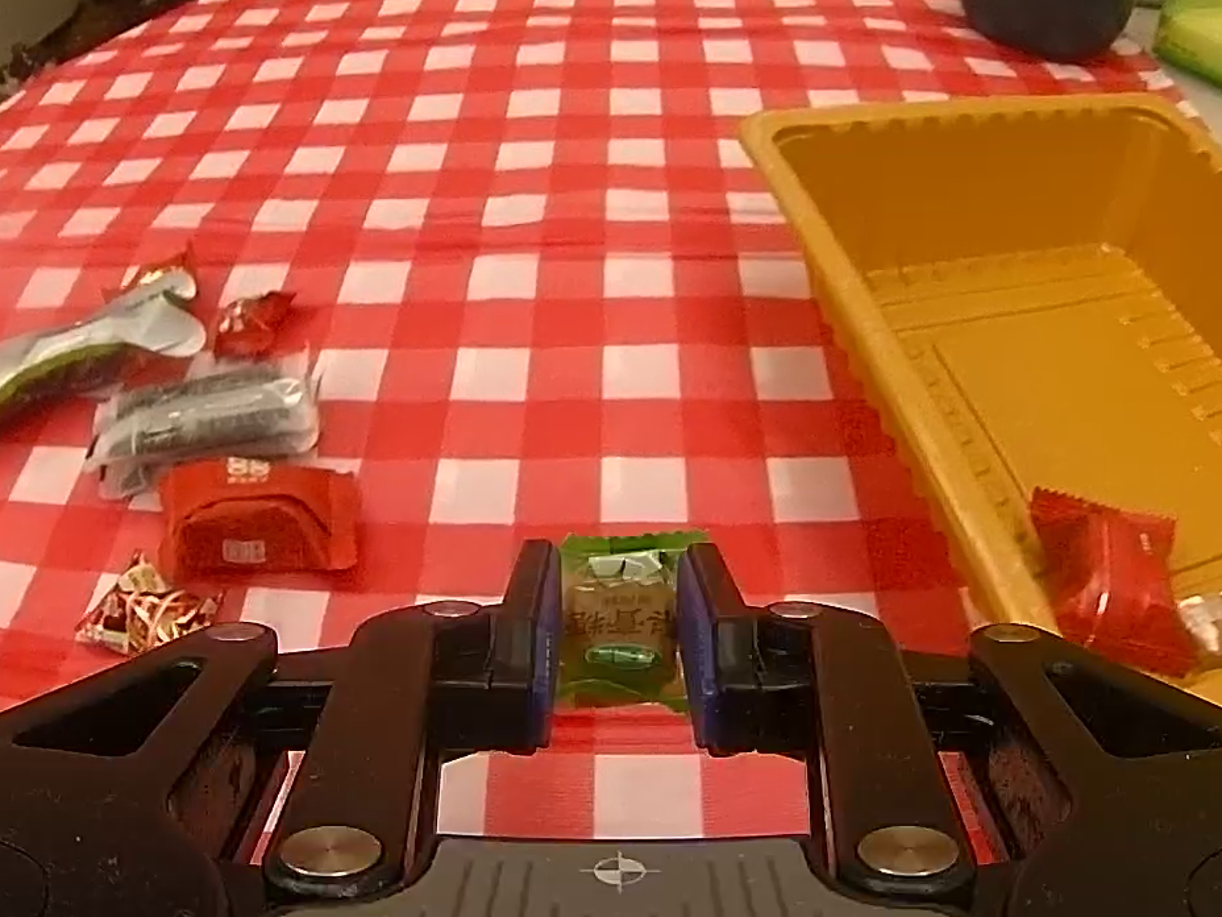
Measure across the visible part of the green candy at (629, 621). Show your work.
Physical span ~ 2.4 cm
Edge pixels: (627, 706), (633, 535)
Span in the image = sqrt((633 - 627)**2 + (706 - 535)**2) = 171 px
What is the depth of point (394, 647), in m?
0.088
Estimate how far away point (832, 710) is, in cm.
7.6
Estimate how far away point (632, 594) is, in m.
0.125
